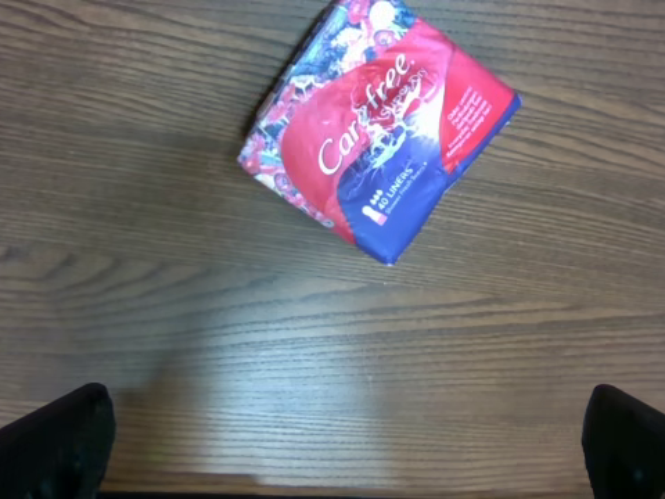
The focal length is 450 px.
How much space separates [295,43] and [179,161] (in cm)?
11.0

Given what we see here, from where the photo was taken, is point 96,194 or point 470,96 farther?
point 96,194

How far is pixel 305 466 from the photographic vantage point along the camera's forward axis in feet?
1.278

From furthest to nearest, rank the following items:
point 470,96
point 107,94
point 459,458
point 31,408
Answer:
point 459,458 → point 31,408 → point 107,94 → point 470,96

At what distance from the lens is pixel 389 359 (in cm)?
36.8

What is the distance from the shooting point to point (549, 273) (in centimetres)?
36.1

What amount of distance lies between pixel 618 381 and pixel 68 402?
45.3 centimetres

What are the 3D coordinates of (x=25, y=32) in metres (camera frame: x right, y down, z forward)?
(-0.187, -0.132, 0.275)

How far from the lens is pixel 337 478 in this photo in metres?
0.398

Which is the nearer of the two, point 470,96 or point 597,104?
point 470,96

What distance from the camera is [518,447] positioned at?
1.346 ft

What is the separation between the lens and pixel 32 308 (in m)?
0.324

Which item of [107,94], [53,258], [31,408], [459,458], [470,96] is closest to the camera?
[470,96]

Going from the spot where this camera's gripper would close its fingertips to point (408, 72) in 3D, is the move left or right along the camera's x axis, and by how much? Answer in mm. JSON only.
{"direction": "right", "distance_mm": 41}

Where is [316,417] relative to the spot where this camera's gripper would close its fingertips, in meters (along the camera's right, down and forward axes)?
(-0.014, 0.107, 0.281)

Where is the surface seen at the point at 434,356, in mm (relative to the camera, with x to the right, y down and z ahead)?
(85, 89, 372)

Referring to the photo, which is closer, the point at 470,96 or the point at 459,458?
the point at 470,96

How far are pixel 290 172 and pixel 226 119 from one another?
7.2 cm

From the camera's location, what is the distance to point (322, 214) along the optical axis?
270 mm

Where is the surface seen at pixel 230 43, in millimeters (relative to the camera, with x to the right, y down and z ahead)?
(-65, -132, 289)

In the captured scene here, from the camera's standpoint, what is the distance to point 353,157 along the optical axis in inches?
10.17

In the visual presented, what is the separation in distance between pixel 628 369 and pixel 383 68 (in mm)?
352

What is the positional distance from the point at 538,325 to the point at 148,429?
33.1cm

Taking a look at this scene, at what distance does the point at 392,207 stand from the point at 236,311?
0.150m

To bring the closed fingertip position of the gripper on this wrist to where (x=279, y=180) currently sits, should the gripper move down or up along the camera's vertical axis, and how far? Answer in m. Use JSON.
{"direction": "up", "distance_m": 0.075}

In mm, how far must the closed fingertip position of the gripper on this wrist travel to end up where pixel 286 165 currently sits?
190

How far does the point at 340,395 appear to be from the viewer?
373 mm
